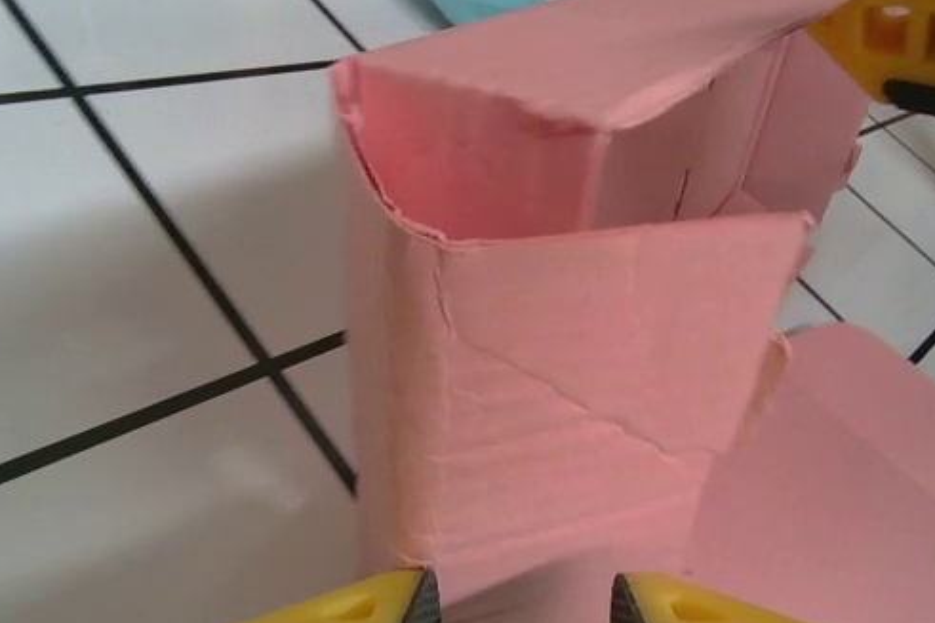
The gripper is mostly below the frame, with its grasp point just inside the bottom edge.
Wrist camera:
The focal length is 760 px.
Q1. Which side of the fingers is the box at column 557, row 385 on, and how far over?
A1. right by 0.3 centimetres

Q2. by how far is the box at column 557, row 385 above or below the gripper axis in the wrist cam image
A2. up by 3.0 centimetres

